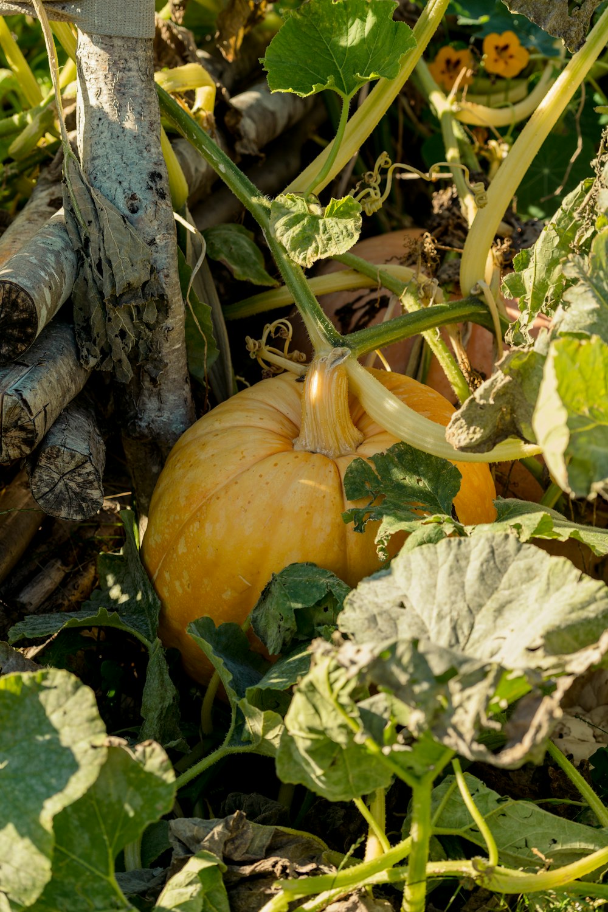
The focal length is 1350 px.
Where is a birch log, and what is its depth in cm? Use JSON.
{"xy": [149, 213], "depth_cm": 116.9}
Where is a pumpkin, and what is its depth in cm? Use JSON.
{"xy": [273, 497], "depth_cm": 111.5}
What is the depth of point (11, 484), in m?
1.26
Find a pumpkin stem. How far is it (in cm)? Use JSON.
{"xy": [327, 408], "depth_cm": 114.3}
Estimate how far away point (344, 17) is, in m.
1.08
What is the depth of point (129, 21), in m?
1.14
